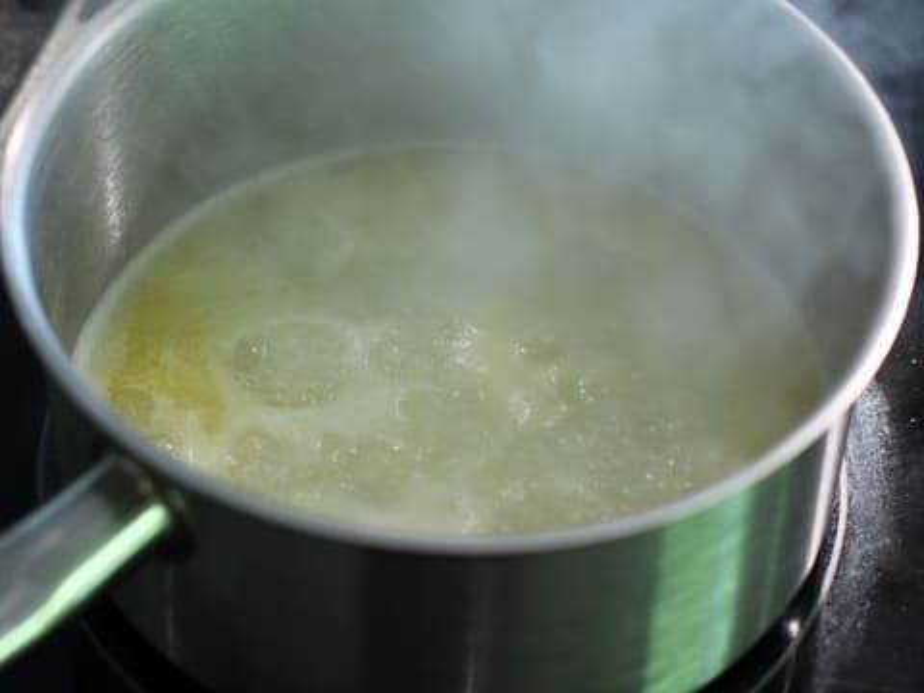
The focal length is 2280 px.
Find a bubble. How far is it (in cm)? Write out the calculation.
Location: (291, 362)
Edge pixels: (230, 362), (345, 364)
Apparent size = sqrt((345 - 230)^2 + (364 - 362)^2) = 115 px
Real size: about 2.4 cm
Distance = focal length * real size / apparent size = 2280 * 2.4 / 115 = 47.6 cm
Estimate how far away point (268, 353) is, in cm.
47.7
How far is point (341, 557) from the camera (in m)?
0.35
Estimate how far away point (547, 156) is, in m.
0.53
